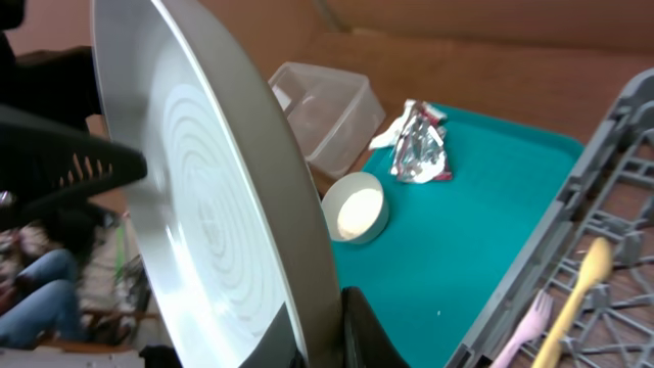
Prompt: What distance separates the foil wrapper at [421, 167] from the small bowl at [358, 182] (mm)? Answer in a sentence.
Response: The 3D distance between the foil wrapper at [421, 167] and the small bowl at [358, 182] comes to 109 millimetres.

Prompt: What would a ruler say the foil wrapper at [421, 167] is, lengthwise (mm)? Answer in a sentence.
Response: End to end, the foil wrapper at [421, 167] spans about 121 millimetres.

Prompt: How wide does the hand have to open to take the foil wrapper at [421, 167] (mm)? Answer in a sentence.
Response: A gripper closing on the foil wrapper at [421, 167] needs an opening of about 74 millimetres.

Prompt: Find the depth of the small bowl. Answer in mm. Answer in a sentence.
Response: Measured from the camera, the small bowl is 564 millimetres away.

